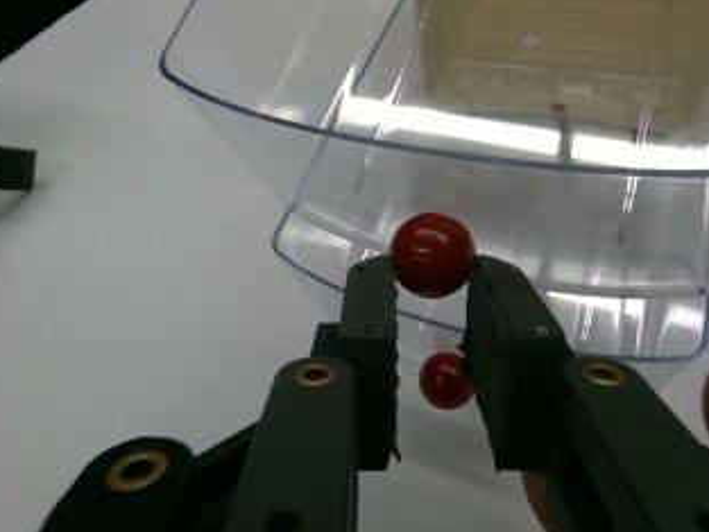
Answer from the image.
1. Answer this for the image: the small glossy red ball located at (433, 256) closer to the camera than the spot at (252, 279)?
yes
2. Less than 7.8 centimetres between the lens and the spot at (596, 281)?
no
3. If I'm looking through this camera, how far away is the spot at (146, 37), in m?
Estimated at 0.414 metres.
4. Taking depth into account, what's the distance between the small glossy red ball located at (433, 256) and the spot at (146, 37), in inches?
Just about 15.9 inches.
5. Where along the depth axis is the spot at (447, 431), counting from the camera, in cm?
Maybe 17.0 centimetres.
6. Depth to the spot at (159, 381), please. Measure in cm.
Somewhere near 20.7 centimetres.
